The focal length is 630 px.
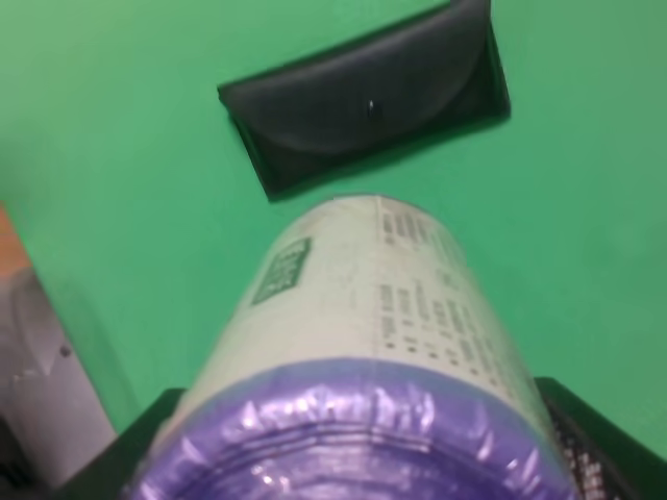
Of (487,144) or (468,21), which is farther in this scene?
(487,144)

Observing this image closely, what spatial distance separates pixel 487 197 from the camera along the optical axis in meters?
0.396

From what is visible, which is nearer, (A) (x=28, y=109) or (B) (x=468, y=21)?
(B) (x=468, y=21)

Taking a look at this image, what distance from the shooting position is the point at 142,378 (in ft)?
1.361

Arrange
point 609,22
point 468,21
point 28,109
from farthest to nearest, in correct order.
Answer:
1. point 28,109
2. point 609,22
3. point 468,21

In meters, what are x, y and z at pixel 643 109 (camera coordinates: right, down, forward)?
(0.187, -0.085, 0.389)

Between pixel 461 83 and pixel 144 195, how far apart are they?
0.707ft

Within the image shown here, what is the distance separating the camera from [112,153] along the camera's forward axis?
42.8 cm

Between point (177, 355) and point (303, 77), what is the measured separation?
19.4cm

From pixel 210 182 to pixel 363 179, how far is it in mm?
102

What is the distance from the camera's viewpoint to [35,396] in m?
0.542

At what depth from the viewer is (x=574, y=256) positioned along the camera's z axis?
0.387 meters

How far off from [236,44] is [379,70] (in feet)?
0.379

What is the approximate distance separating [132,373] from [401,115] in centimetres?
23.8

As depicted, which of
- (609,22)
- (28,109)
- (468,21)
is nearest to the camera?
(468,21)

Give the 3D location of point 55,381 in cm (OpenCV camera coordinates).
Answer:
(-23.6, 11.1, 54.2)

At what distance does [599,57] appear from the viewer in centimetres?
39.4

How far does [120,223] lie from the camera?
0.425 m

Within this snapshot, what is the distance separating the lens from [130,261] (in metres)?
0.422

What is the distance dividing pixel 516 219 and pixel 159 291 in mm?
233

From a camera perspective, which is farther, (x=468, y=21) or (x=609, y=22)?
(x=609, y=22)

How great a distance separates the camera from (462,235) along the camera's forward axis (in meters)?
0.397

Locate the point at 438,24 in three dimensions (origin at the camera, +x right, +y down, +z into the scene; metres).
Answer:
(0.057, -0.126, 0.355)
